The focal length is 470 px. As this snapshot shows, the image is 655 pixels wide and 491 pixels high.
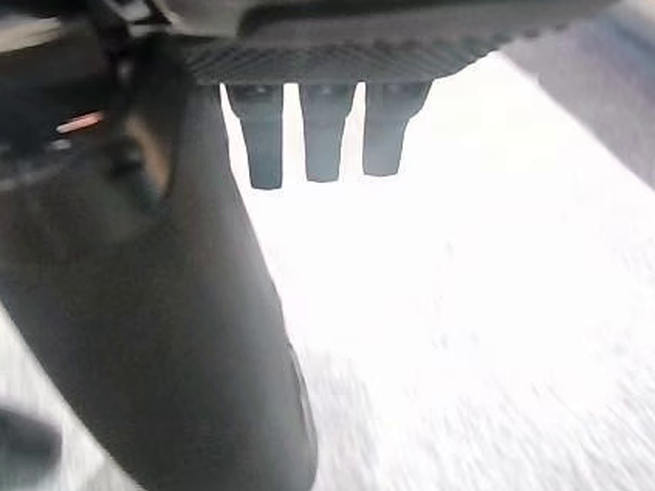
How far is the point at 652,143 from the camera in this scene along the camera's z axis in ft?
2.072

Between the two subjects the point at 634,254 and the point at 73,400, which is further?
the point at 634,254

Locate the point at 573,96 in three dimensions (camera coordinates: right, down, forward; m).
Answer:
(0.352, -0.216, 0.696)

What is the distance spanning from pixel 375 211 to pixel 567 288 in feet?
0.720

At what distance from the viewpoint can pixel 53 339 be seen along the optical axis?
0.206 ft

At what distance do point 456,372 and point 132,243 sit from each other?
45.0 centimetres

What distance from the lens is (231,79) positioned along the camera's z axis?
6.7 cm

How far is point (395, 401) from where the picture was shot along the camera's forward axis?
0.454 m

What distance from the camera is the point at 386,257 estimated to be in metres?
0.547

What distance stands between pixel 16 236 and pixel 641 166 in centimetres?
70.6

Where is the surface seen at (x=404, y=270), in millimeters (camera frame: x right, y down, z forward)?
(85, 27, 536)

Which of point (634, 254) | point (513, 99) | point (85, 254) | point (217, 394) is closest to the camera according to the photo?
point (85, 254)

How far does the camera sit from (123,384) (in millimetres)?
70

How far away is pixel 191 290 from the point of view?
6.9 centimetres

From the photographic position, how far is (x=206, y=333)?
0.074 m

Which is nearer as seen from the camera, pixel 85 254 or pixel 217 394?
pixel 85 254

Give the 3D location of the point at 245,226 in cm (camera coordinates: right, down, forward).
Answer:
(-1.4, -0.3, 8.0)

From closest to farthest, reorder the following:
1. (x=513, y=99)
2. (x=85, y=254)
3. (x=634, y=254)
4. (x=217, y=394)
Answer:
(x=85, y=254), (x=217, y=394), (x=634, y=254), (x=513, y=99)

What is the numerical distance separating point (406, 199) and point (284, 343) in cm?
52.4

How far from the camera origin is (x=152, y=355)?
69 mm

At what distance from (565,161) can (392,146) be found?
0.583 metres

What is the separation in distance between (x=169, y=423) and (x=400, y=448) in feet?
1.288
